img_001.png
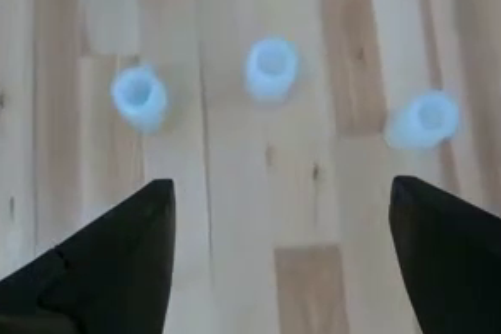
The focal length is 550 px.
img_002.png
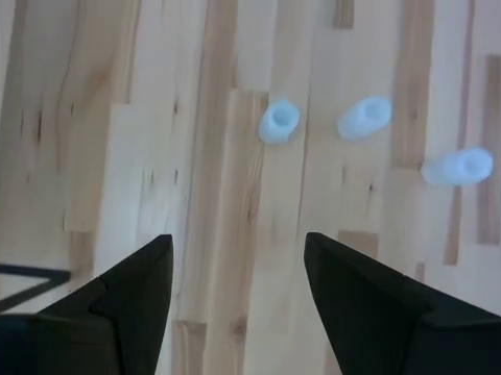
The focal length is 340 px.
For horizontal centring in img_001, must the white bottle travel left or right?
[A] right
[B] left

A

